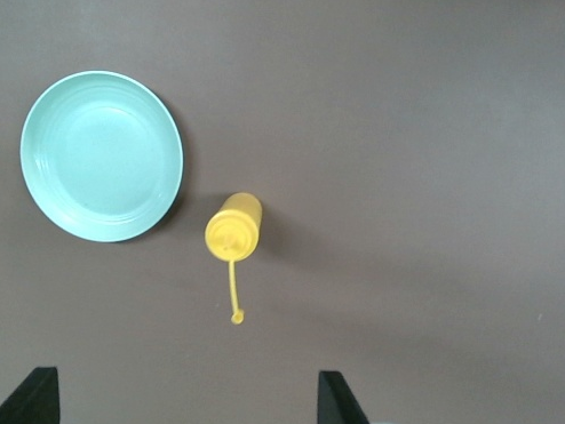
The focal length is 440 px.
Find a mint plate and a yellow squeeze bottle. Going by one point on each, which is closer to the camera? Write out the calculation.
Mint plate: pixel (101, 156), depth ≈ 53.6 cm
Yellow squeeze bottle: pixel (233, 228), depth ≈ 39.0 cm
Compare the depths: 39.0 < 53.6
Answer: yellow squeeze bottle
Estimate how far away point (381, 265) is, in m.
0.524
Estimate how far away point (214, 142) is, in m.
0.522
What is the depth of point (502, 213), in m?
0.498
